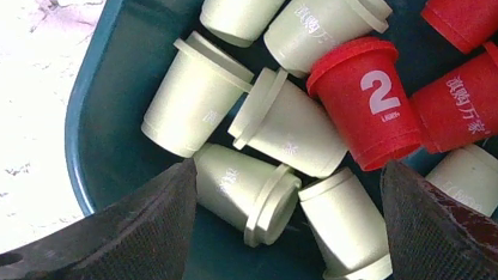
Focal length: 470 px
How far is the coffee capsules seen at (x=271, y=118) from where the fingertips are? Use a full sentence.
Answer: From the fingertips, the distance to the coffee capsules seen at (x=271, y=118) comes to 3.3 cm.
